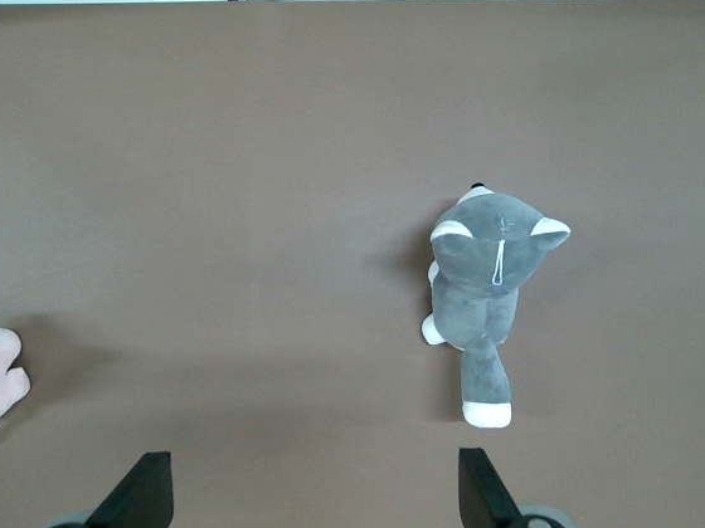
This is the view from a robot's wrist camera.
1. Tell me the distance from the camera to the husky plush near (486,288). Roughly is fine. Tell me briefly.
Its depth is about 516 millimeters.
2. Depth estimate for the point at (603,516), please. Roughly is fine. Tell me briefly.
About 636 millimeters.
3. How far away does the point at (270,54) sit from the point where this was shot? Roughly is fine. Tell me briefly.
I'd say 651 millimeters.
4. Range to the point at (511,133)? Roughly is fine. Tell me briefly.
The camera is 652 millimeters from the point at (511,133).
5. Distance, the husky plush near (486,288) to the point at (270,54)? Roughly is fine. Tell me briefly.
416 millimeters or so.
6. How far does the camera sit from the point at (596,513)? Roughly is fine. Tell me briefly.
Somewhere near 636 millimeters.
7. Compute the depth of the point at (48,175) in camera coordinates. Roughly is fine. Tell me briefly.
It's 639 millimeters away.
